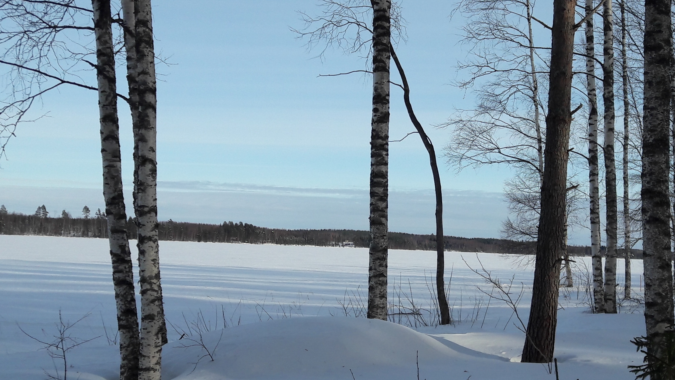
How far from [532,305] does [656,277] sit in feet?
8.95

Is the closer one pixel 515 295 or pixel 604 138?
pixel 604 138

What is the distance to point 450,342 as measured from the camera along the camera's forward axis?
7.71 metres

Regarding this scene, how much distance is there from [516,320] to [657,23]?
27.8 ft

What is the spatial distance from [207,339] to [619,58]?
12.6 meters

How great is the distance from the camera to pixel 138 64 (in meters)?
6.02

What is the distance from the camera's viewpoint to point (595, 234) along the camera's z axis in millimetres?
12806

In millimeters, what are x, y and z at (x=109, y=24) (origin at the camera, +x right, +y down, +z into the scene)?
(-2123, -1533, 6170)

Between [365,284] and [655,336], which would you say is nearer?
[655,336]

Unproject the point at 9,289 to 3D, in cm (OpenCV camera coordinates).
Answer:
(-772, 240, 1523)

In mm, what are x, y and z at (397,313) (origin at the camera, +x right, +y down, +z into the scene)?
(1152, 2360, 11687)

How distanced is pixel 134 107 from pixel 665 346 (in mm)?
5375

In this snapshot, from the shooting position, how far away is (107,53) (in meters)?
6.20

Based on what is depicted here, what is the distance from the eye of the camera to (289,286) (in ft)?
60.9

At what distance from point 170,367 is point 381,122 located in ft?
13.3

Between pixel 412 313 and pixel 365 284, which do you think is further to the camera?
pixel 365 284

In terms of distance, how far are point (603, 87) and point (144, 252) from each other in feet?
29.7

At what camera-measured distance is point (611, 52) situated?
1117 cm

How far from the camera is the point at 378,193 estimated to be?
27.7ft

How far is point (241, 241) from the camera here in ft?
216

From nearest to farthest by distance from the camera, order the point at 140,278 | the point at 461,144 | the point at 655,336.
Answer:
the point at 655,336 → the point at 140,278 → the point at 461,144

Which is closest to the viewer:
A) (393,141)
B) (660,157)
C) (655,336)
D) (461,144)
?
(655,336)

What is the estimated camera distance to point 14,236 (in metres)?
56.3
